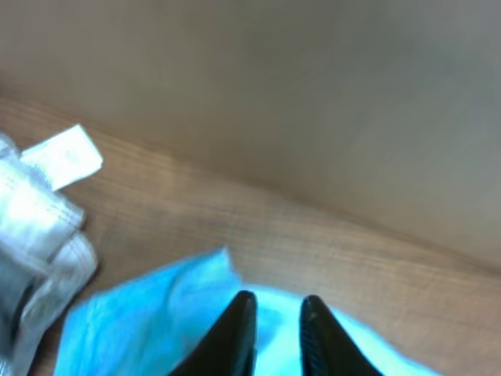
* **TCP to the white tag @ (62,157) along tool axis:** 6.4 in
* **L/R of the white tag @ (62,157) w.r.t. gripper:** left
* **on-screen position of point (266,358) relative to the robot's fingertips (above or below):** below
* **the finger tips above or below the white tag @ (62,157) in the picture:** below
